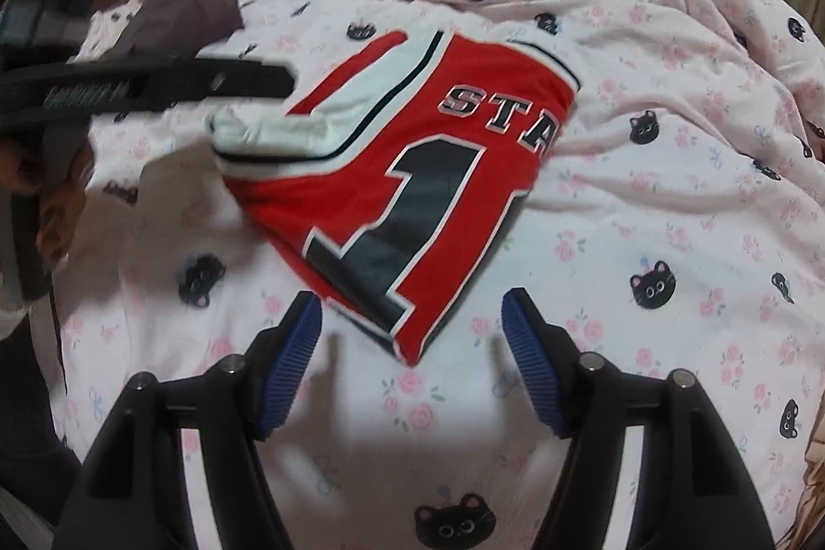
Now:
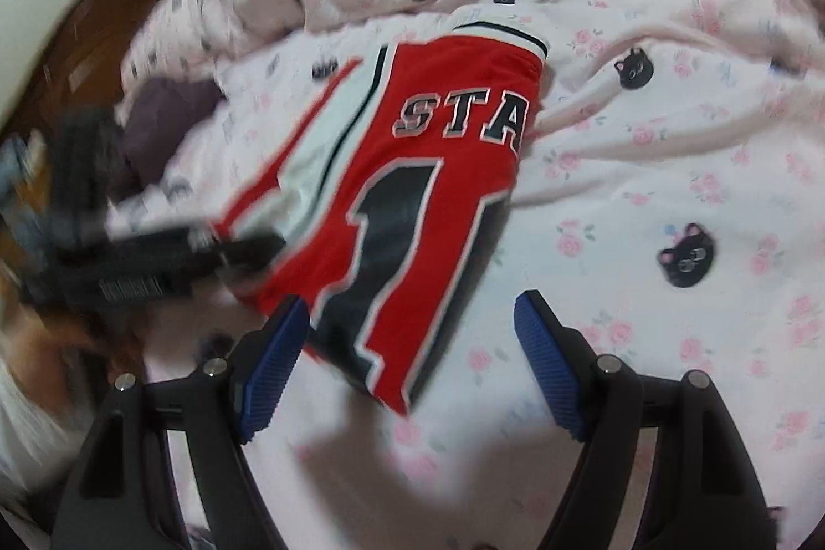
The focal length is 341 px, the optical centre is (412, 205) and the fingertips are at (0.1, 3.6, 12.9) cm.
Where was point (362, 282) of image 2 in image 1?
[390, 229]
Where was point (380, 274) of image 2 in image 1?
[410, 228]
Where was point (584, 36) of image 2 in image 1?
[610, 86]
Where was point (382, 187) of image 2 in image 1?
[420, 152]
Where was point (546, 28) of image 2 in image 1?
[580, 67]
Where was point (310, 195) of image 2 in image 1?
[344, 136]
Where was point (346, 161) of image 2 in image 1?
[388, 118]
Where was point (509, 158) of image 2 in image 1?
[536, 165]
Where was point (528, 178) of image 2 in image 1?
[543, 186]
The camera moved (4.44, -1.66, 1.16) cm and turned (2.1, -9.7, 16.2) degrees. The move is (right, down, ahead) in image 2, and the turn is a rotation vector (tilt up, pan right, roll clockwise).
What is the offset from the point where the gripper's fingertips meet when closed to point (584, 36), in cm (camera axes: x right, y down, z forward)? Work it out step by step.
Same point in image 1: (610, 86)
Lens distortion: large, but it has little effect on this depth
Corrected for the turn = (610, 86) rotated by (-2.1, 9.7, -16.2) degrees = (646, 24)
Shift in x = 646 − 584 = 62 px
Pixels from centre = 646 − 412 = 234 px
Depth = (focal length × move right − pixels from centre × move ahead) / shift = (341 × 4.44 − 234 × 1.16) / 62 = (1514.04 − 271.44) / 62 = 1242.6 / 62 = 20.0 cm
Right of the camera ≈ 12.4 cm
Down from the camera ≈ -12.1 cm
Offset = (right, down, depth) − fingertips = (12.4, -12.1, 20.0) − (0.1, 3.6, 12.9) = (12.3, -15.7, 7.1) cm
Between the fingers? no
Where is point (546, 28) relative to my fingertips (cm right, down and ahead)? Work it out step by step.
Same point in image 1: (580, 67)
Lens distortion: large, but it has little effect on this depth
Corrected for the turn = (580, 67) rotated by (-2.1, 9.7, -16.2) degrees = (605, 16)
Shift in x = 605 − 546 = 59 px
Pixels from centre = 605 − 412 = 193 px
Depth = (focal length × move right − pixels from centre × move ahead) / shift = (341 × 4.44 − 193 × 1.16) / 59 = (1514.04 − 223.88) / 59 = 1290.16 / 59 = 21.9 cm
Right of the camera ≈ 10.2 cm
Down from the camera ≈ -13.4 cm
Offset = (right, down, depth) − fingertips = (10.2, -13.4, 21.9) − (0.1, 3.6, 12.9) = (10.1, -17.0, 9.0) cm
Between the fingers? no
